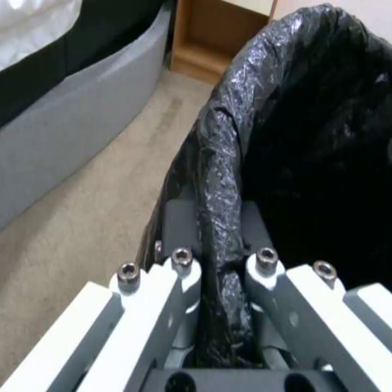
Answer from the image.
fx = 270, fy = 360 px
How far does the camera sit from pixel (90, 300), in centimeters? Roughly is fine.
8 centimeters
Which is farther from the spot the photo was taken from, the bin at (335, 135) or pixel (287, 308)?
the bin at (335, 135)
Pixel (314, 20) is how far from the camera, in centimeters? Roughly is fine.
15 centimeters
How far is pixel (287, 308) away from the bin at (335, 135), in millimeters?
149 millimeters
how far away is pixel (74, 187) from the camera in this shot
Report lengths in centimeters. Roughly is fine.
68 centimeters
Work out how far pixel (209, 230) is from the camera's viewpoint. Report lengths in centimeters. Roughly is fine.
10 centimeters
